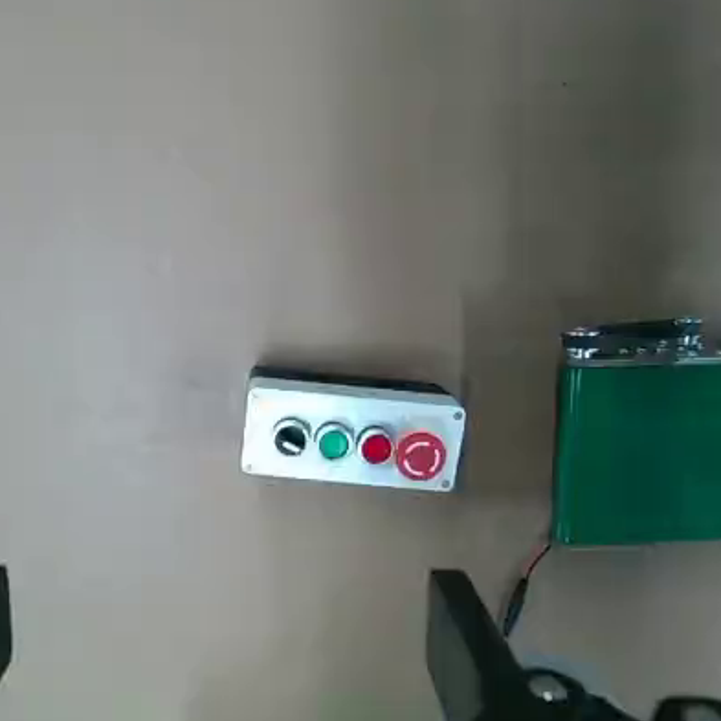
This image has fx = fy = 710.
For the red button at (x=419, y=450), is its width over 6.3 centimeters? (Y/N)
N.

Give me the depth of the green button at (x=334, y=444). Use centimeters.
Somewhere near 54.7 centimeters.

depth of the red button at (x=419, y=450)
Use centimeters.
54.1 centimeters.

